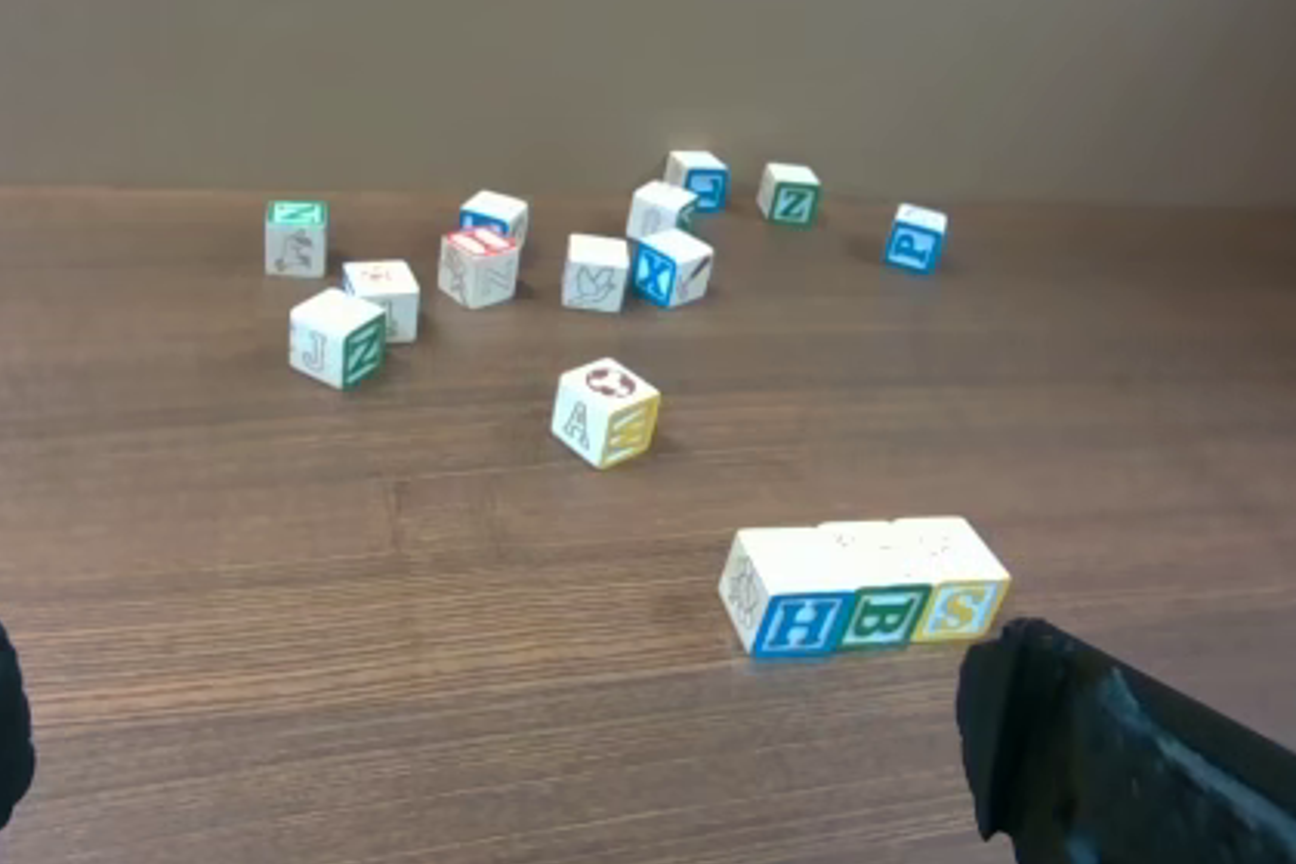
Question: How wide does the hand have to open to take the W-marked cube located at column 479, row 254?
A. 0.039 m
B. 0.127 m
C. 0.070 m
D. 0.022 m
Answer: A. 0.039 m

